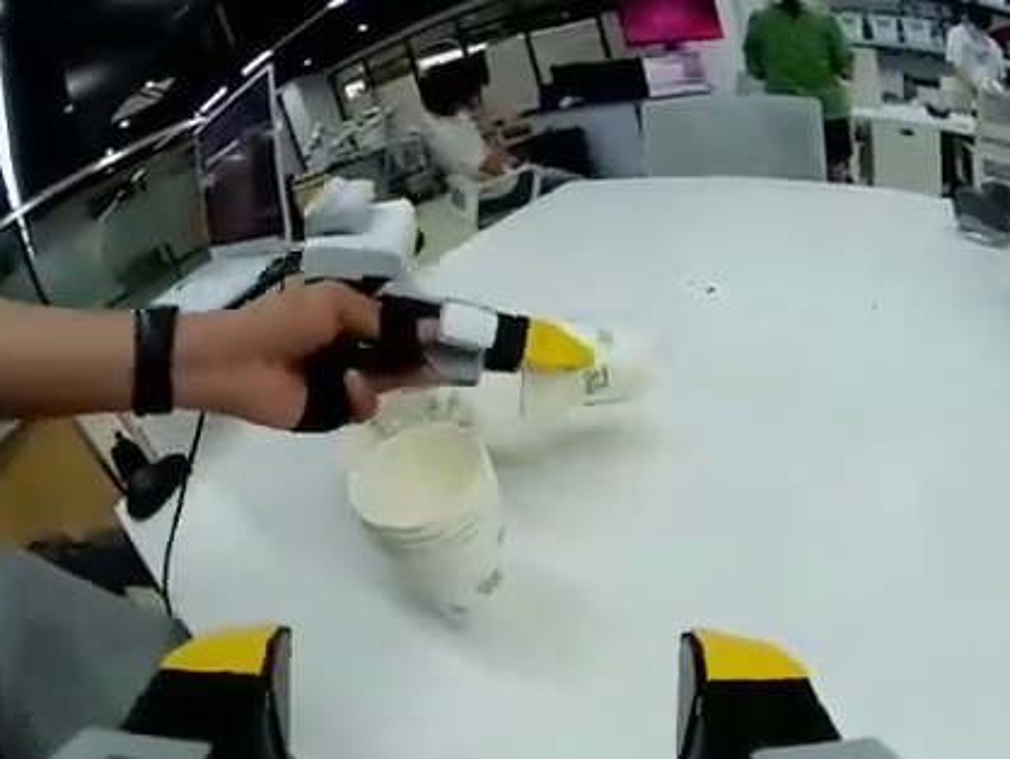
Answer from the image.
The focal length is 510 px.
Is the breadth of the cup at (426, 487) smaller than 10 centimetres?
yep
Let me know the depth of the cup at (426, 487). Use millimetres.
I'd say 270 millimetres.
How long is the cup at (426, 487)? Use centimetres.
10.4 centimetres or so.
